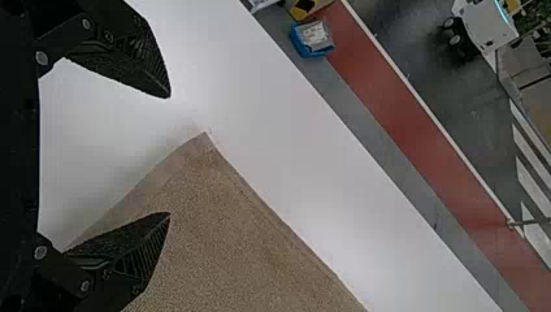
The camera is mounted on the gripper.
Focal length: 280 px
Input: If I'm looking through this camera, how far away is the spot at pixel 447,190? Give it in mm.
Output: About 2312 mm.
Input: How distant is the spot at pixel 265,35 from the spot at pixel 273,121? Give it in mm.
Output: About 137 mm, straight-line.
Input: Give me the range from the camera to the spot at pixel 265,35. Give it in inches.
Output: Depth: 15.3 in.
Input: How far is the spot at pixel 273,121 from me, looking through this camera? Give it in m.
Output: Around 0.335 m.
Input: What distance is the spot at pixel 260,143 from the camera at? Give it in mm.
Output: 311 mm from the camera.
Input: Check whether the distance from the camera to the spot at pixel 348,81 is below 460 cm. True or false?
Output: true
